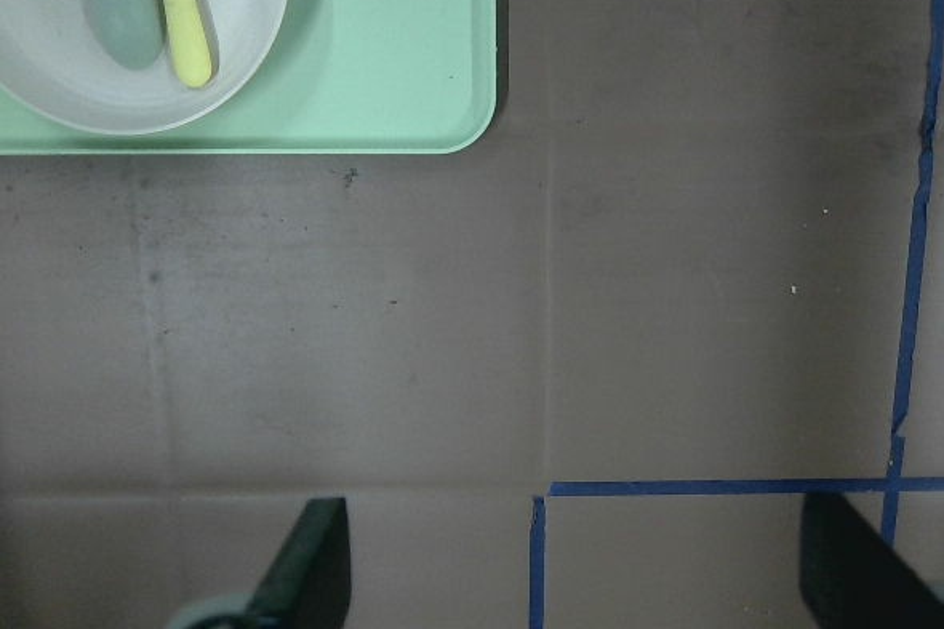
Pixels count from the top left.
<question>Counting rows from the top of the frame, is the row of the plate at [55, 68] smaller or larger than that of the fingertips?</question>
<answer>The row number is smaller for the plate at [55, 68].</answer>
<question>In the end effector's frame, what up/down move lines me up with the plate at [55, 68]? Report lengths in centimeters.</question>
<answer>The gripper should go 13 centimeters up.</answer>
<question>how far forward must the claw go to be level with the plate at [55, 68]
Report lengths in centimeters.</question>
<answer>It's 28 centimeters.</answer>
